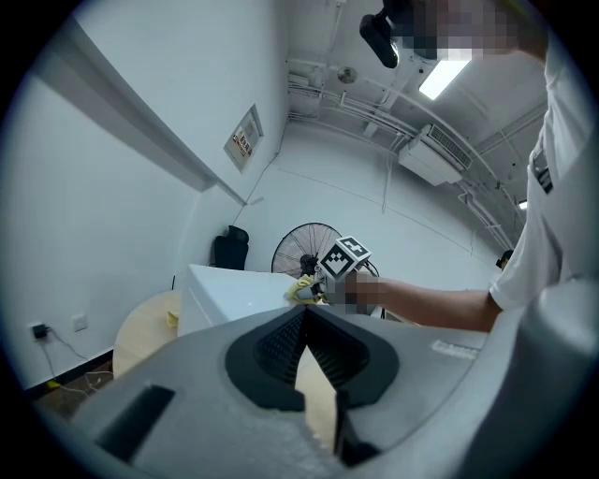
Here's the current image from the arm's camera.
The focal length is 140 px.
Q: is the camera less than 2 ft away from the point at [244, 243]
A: no
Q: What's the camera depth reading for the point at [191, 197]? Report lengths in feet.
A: 3.2 ft
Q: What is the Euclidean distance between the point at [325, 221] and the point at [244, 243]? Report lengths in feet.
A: 3.5 ft
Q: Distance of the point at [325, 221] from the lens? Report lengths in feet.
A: 6.1 ft
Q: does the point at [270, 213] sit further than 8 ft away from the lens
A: no
